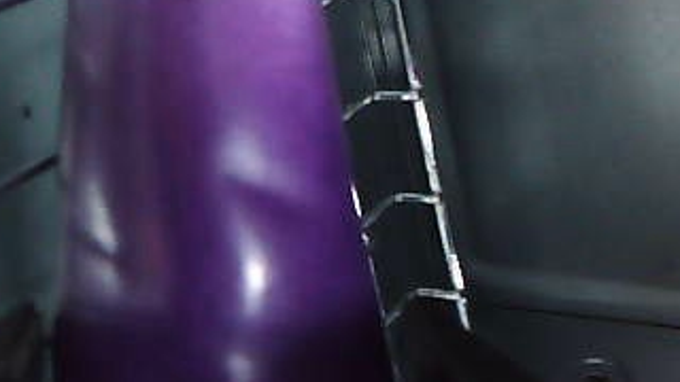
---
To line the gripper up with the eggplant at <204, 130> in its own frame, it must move 0.033 meters up.
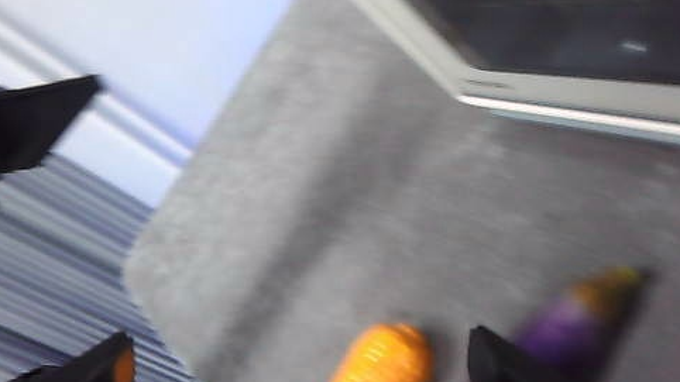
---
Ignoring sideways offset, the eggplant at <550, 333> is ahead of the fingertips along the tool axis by 0.182 meters.
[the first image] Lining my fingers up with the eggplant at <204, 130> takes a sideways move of 0.003 meters left.
